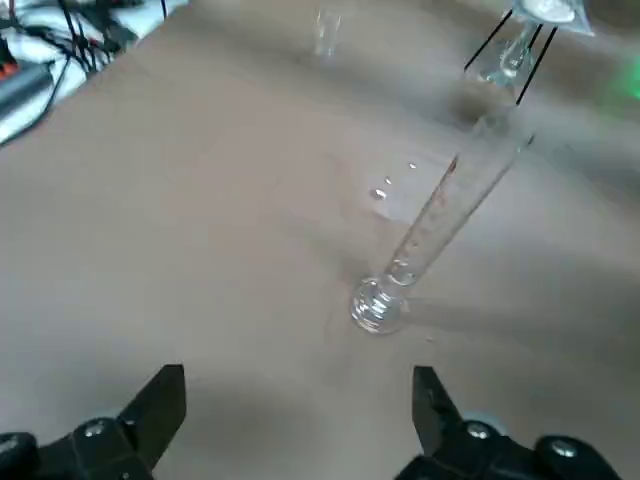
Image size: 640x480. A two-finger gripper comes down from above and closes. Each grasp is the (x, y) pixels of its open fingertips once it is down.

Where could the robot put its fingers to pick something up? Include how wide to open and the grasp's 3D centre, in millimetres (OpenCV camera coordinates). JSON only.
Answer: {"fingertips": [[429, 162], [518, 165]], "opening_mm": 63, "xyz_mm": [96, -51, 241]}

